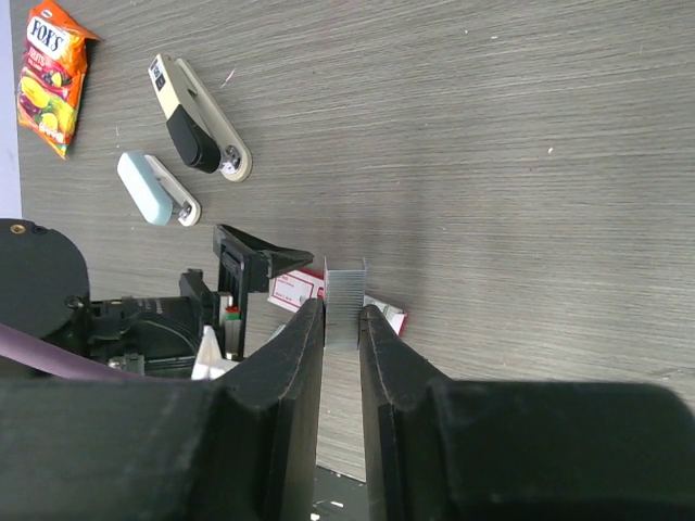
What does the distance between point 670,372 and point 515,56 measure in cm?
23.3

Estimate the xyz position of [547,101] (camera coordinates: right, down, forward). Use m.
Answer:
(0.136, -0.108, 0.288)

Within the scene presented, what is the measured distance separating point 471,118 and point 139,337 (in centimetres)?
26.5

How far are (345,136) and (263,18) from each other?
0.479 ft

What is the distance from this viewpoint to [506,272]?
1.018 ft

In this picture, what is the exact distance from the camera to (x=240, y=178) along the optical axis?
41.7cm

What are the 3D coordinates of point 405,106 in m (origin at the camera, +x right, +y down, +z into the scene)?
(0.045, -0.122, 0.337)

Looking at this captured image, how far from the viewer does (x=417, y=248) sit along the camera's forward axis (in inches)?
13.44

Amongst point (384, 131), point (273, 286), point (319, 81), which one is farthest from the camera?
point (273, 286)

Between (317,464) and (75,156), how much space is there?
0.495m

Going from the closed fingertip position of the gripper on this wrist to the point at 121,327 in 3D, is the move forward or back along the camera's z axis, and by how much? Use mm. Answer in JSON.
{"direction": "forward", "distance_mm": 76}

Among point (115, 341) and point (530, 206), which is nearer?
point (115, 341)

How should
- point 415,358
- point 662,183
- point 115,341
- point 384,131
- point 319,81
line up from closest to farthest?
point 415,358, point 115,341, point 662,183, point 384,131, point 319,81

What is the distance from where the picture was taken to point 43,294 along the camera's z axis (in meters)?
0.163

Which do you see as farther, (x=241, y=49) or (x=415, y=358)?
(x=241, y=49)

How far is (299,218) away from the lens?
39.4 cm

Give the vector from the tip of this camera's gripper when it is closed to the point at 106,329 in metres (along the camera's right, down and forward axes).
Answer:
(-0.124, 0.018, 0.071)

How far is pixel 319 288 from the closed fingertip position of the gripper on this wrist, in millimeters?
228

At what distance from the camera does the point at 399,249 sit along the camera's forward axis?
1.146ft

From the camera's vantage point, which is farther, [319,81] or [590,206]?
[319,81]

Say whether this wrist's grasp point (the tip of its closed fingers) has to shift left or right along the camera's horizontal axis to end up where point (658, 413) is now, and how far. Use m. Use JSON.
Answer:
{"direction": "right", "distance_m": 0.027}

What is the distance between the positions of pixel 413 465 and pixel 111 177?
579 millimetres

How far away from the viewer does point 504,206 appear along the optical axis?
1.009 feet

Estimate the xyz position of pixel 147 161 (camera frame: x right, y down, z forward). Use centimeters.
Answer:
(-22.0, -10.7, 46.0)

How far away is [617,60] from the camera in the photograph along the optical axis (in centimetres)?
26.7

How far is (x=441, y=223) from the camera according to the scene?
33.0 cm

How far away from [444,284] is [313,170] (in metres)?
0.154
